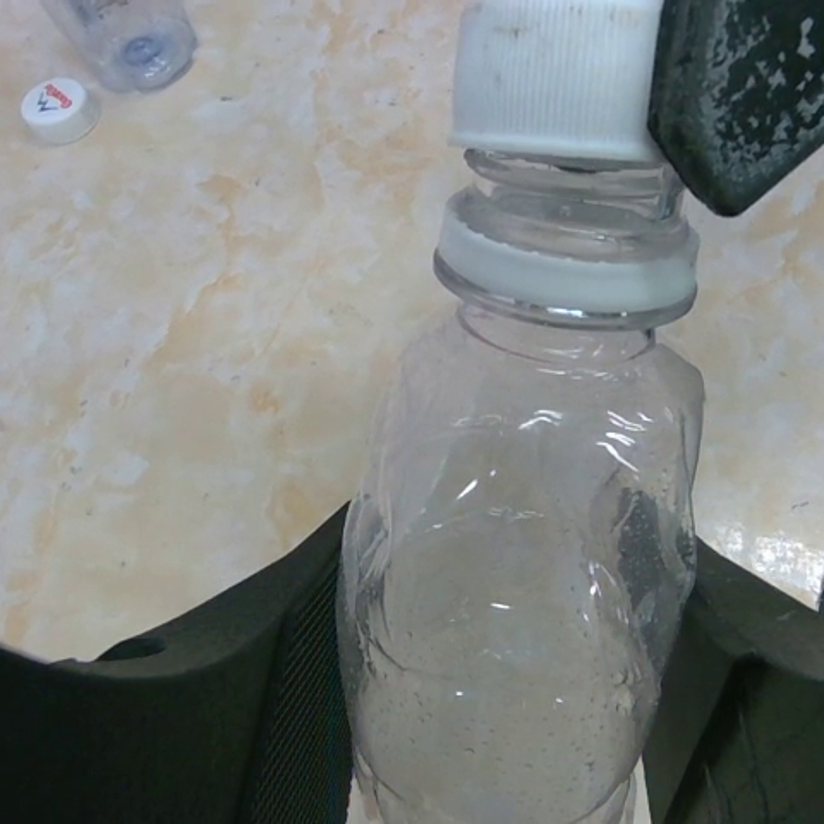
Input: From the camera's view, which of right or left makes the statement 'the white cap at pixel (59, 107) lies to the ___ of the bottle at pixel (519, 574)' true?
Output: left
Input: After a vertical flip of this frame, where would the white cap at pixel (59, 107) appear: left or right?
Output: left
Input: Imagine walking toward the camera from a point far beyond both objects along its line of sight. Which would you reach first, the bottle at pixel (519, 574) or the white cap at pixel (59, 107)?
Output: the white cap
